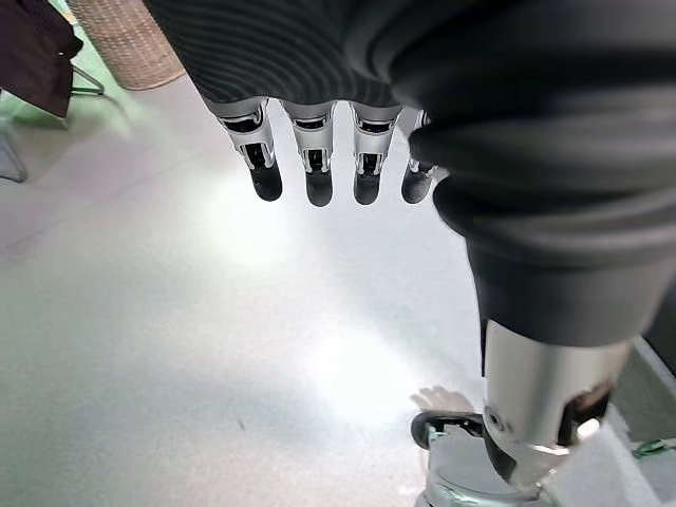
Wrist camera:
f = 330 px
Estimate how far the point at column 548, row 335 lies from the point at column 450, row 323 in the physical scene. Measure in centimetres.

Close to 65.5 centimetres.

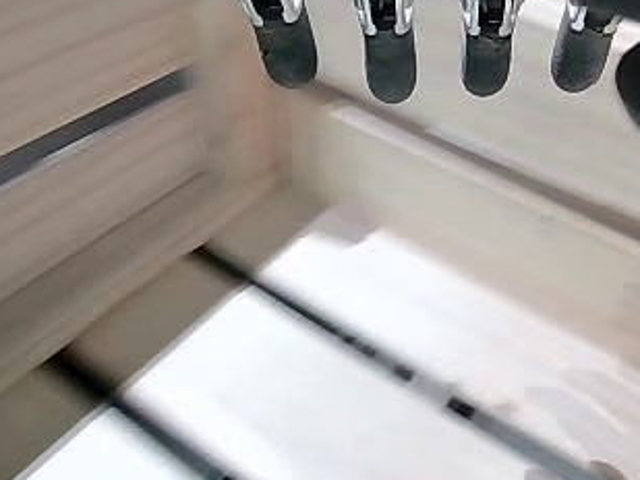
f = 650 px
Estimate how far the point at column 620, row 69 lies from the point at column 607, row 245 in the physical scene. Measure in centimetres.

Close to 24.4 centimetres.

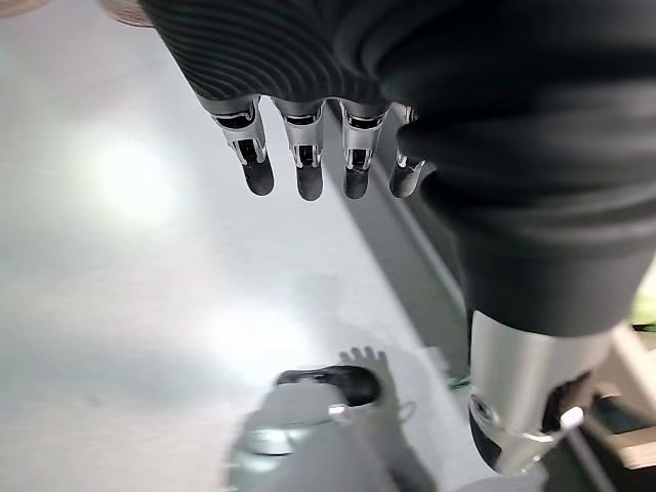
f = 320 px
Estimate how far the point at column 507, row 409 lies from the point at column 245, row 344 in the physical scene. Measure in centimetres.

Close to 65.1 centimetres.

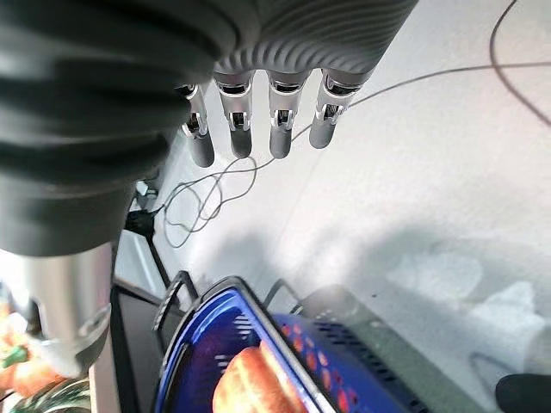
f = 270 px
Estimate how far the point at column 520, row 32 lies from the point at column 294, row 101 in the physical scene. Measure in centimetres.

Close to 74.5 centimetres.

